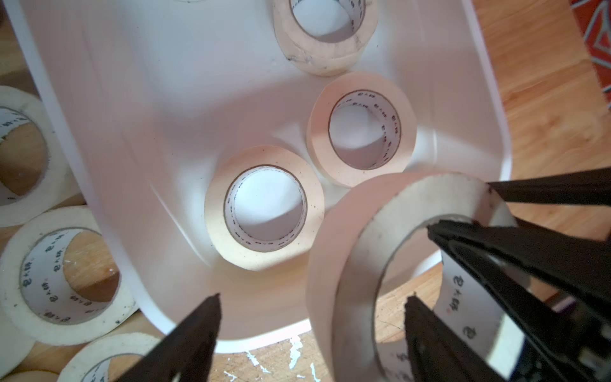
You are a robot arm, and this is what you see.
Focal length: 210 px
Which way would a fan aimed from the roll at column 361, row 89 at the art tape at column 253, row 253 push the air, left or right as seen by the camera? Format: JSON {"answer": "left"}
Which way does the roll slide in the picture if it's pulled away from the art tape, left or right? Format: JSON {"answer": "right"}
Treated as a south-up map, would the art tape lie to the south of the roll? Format: JSON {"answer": "no"}
